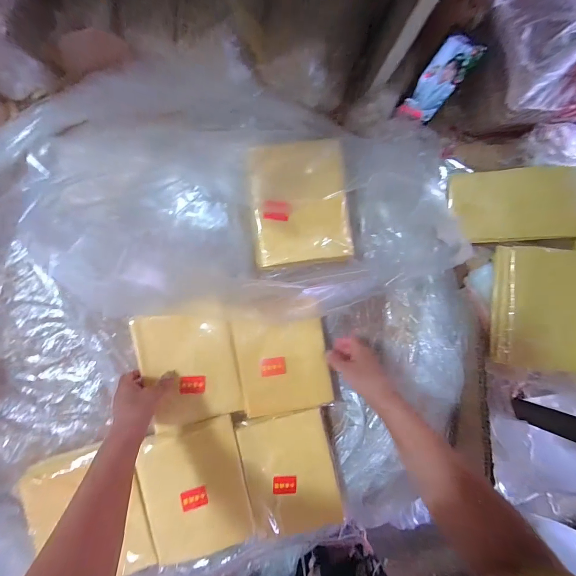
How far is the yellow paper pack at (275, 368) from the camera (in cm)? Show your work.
Edge pixels: (237, 368), (329, 368)
Real size parallel to the image plane ≈ 16.1 cm
Size in pixels = 329 - 237 = 92 px
Focal length ≈ 300 px
Depth = focal length × real size / size in pixels = 300 × 16.1 / 92 = 52.5 cm
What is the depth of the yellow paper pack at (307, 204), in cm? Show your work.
Edge pixels: (292, 142), (306, 263)
Real size parallel to the image plane ≈ 19.4 cm
Size in pixels = √((306 - 292)² + (263 - 142)²) = 122 px
Depth = focal length × real size / size in pixels = 300 × 19.4 / 122 = 47.7 cm
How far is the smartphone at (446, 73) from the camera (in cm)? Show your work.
Edge pixels: (470, 39), (410, 118)
Real size parallel to the image plane ≈ 16.2 cm
Size in pixels = √((470 - 410)² + (118 - 39)²) = 99 px
Depth = focal length × real size / size in pixels = 300 × 16.2 / 99 = 49.1 cm
